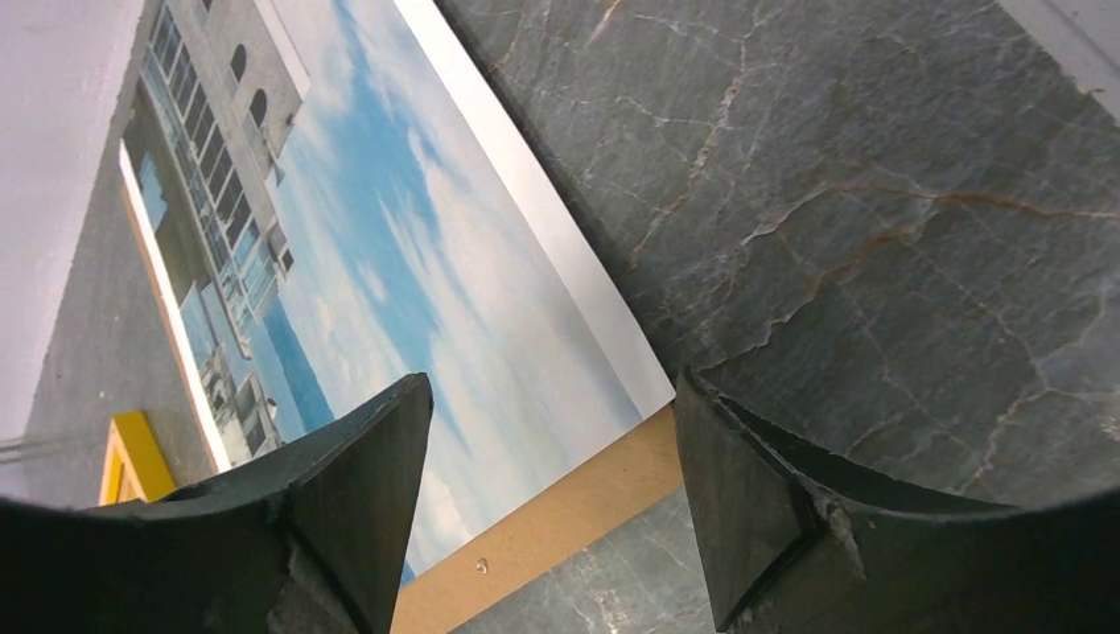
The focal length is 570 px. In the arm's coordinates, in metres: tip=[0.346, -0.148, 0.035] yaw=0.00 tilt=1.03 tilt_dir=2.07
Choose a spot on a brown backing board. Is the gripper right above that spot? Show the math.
Brown backing board: pixel (568, 517)
Going straight down, the gripper lands at: (604, 373)
Offset right in the image ≈ -0.015 m
Offset up in the image ≈ -0.047 m
Image right, in the arm's axes = (cos(yaw), sin(yaw)) = (cos(0.00), sin(0.00)) = (1.000, 0.000)
Image up, in the arm's axes = (-sin(yaw), cos(yaw)) = (0.000, 1.000)
Move = offset right * image right + offset up * image up = -0.015 * (1.000, 0.000) + (-0.047) * (0.000, 1.000) = (-0.015, -0.047) m
Goal = tip + move = (0.346, -0.148) + (-0.015, -0.047) = (0.331, -0.195) m
Distance to move = sqrt((-0.015)^2 + (-0.047)^2) = 0.049 m
Lined up (within 0.02 m)? 0.049 >= 0.02, so no
